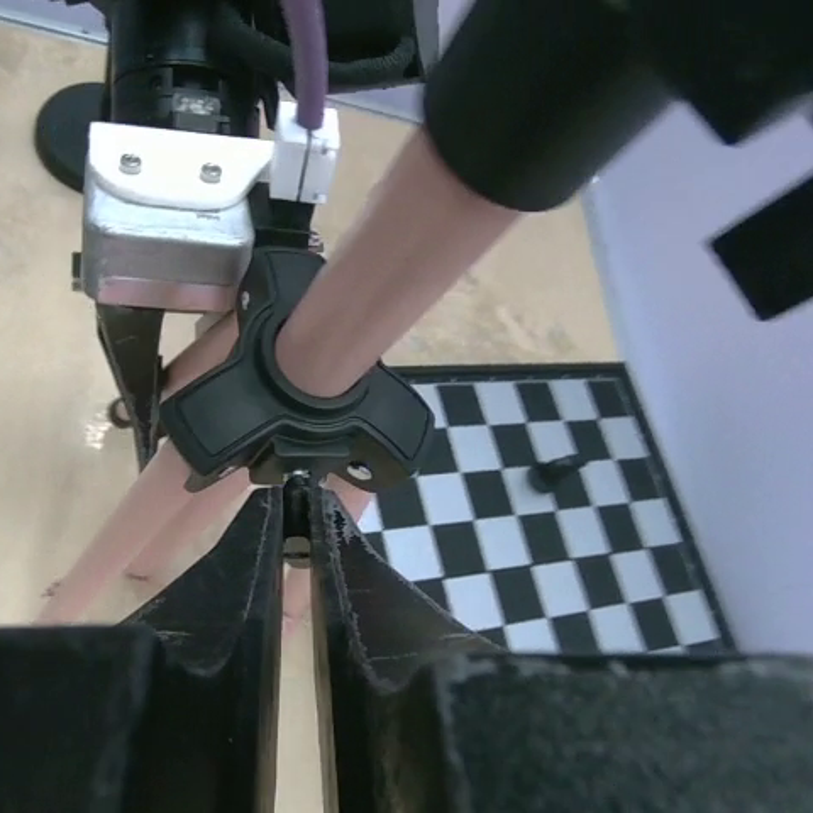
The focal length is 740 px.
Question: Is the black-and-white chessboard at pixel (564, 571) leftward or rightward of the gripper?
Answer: Aligning the TCP with the black-and-white chessboard at pixel (564, 571) requires a shift to the right.

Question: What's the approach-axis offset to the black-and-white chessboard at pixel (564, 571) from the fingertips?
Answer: Looking down the gripper's axis, the fingertips are behind the black-and-white chessboard at pixel (564, 571) by 19.3 centimeters.

